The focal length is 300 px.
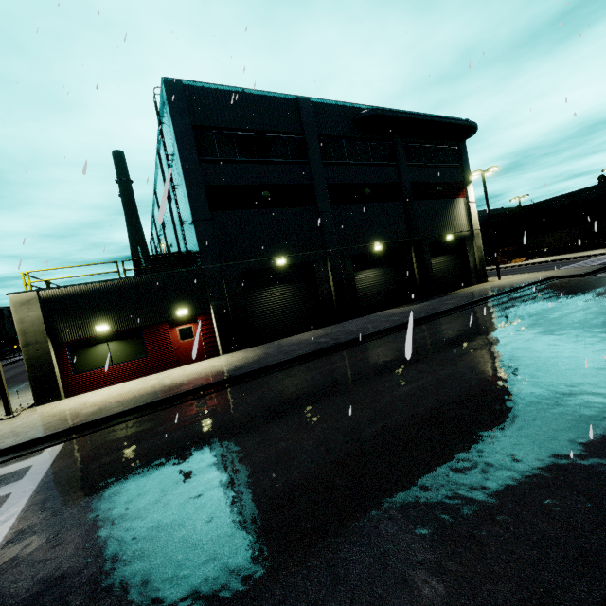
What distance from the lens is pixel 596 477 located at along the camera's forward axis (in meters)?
3.90

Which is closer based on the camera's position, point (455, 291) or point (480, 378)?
point (480, 378)

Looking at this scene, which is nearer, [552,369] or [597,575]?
[597,575]

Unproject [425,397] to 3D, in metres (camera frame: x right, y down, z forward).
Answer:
(2.91, 2.24, 7.19)

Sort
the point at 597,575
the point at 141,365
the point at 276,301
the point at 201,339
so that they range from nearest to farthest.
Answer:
the point at 597,575 < the point at 141,365 < the point at 201,339 < the point at 276,301

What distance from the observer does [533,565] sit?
118 inches

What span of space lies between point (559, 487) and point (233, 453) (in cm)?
538

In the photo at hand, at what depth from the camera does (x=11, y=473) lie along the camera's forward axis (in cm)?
741

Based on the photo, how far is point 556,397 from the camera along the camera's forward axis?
605 cm

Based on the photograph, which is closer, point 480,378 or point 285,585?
point 285,585

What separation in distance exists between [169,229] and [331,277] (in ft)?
54.2

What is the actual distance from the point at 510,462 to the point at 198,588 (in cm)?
446

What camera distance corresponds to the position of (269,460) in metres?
5.77

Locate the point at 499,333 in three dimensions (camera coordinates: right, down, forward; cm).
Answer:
(734, 115, 1131)

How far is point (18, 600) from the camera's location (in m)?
3.74

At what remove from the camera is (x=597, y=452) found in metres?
4.34

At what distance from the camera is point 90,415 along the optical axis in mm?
10141

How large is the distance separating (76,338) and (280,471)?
1313 cm

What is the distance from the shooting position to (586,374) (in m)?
6.76

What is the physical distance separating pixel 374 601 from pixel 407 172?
2577cm

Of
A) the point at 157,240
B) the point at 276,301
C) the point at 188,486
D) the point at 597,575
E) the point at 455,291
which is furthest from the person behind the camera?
the point at 157,240

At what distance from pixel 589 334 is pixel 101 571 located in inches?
506

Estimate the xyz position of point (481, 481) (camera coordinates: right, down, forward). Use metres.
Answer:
(2.48, 2.48, 4.21)
